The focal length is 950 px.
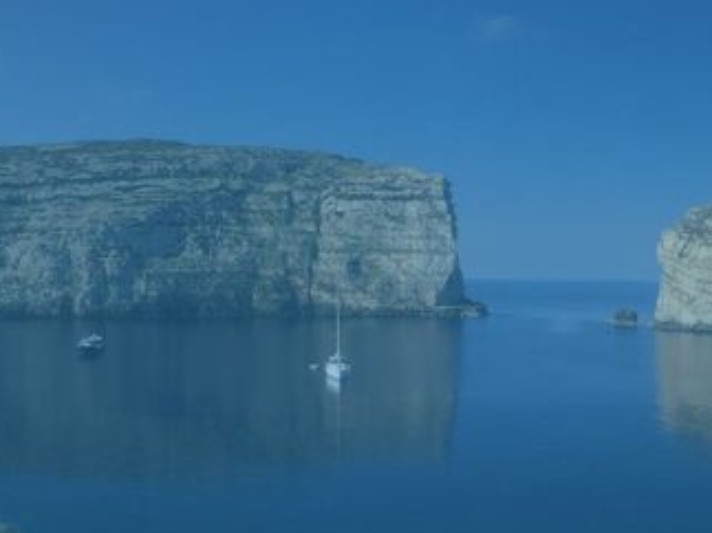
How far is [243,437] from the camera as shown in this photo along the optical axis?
65707 millimetres

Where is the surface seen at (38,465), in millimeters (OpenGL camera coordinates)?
(-18393, -11707, -58083)

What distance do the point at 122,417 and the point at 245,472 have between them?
2045 cm

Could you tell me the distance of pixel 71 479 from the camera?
55.0 m

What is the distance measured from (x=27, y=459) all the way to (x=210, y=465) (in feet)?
37.0

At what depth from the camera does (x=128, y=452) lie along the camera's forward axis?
61.3m

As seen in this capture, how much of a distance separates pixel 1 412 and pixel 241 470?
26.9 m

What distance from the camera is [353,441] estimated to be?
64.5m

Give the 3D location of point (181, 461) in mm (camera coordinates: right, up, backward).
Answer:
(-10367, -11791, -58812)

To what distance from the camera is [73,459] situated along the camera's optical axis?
196 ft

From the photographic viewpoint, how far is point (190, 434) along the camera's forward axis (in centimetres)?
6646

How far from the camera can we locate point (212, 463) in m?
58.2

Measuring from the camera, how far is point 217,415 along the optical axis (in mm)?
73740

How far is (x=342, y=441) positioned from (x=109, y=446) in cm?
1494

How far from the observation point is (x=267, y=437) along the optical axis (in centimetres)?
6576

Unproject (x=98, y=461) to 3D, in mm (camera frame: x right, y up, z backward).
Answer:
(-15319, -11743, -59159)
